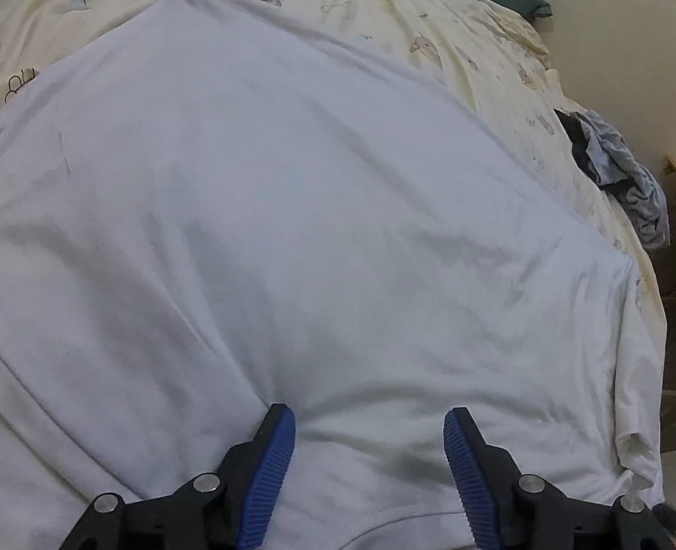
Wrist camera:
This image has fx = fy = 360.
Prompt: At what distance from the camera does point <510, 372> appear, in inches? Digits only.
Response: 6.8

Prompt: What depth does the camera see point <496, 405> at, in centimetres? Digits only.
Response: 15.7

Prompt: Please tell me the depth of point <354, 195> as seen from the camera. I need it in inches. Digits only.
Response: 7.0

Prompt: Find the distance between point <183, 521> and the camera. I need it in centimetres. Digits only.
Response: 5.7

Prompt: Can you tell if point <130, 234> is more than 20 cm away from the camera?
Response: nope

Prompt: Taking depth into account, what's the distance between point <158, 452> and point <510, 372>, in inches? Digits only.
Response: 6.7

